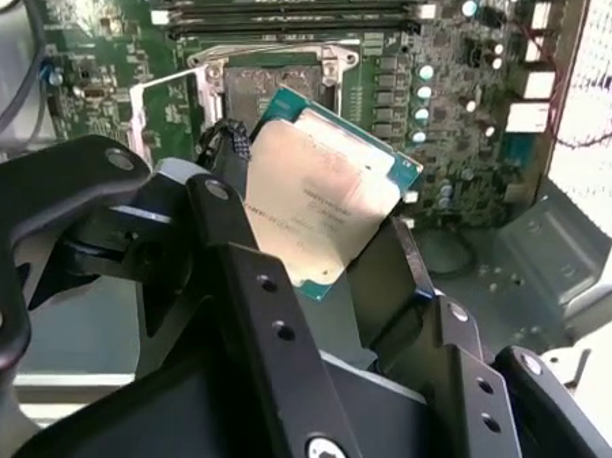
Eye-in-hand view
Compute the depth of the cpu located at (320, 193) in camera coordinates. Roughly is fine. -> 0.15m
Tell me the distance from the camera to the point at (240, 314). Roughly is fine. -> 0.08m
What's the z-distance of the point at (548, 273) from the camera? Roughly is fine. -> 0.28m
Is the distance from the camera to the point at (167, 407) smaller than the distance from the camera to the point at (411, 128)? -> Yes
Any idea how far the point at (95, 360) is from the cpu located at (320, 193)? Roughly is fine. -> 0.17m
